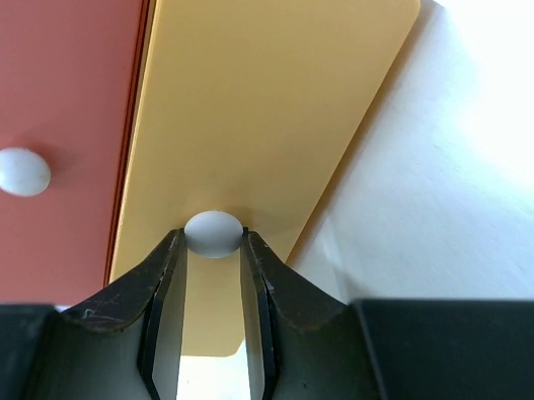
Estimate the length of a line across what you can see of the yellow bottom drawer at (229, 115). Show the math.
True span: about 6.8 cm
Edges: (139, 100), (352, 137)
Span in pixels = sqrt((352 - 139)^2 + (137 - 100)^2) = 216 px
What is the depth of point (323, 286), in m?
0.143
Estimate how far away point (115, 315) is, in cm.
7.1
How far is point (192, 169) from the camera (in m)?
0.132
